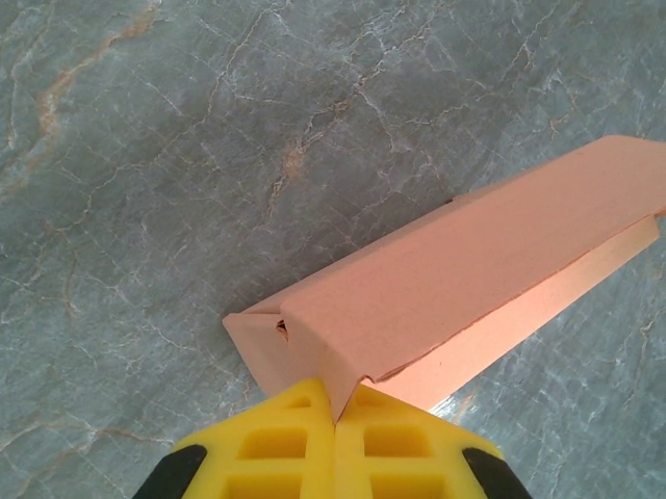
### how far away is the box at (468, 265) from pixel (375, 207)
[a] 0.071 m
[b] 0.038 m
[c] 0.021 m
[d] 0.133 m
[d] 0.133 m

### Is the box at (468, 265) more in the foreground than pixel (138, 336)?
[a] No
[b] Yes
[b] Yes

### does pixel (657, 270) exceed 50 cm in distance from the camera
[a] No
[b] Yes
[a] No

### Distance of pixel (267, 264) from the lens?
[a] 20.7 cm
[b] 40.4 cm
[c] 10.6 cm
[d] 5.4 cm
[a] 20.7 cm

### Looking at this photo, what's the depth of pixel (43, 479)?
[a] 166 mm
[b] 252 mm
[a] 166 mm

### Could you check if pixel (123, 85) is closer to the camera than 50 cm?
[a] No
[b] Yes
[b] Yes

